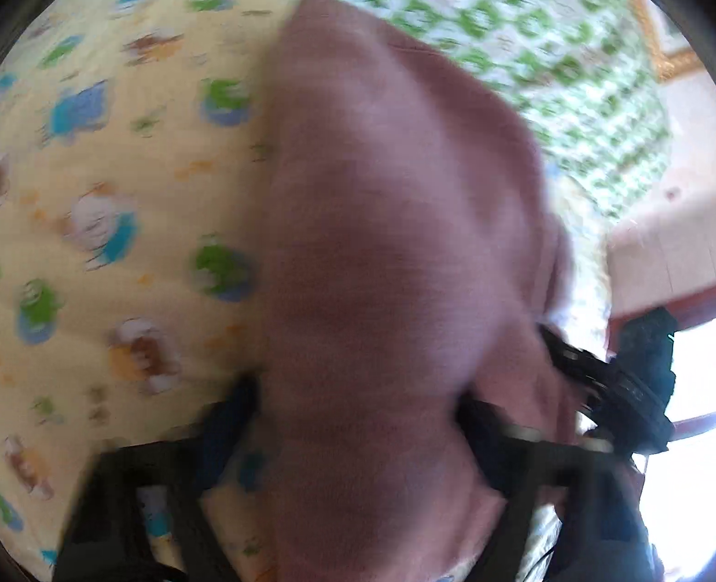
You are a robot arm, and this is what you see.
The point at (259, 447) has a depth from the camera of 9 cm.
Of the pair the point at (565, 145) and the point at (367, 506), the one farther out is the point at (565, 145).
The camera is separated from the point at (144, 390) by 7 cm.
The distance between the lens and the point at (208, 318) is 9 cm.
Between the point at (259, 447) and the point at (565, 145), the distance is 48 cm.
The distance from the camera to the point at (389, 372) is 7 cm.
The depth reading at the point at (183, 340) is 8 cm.
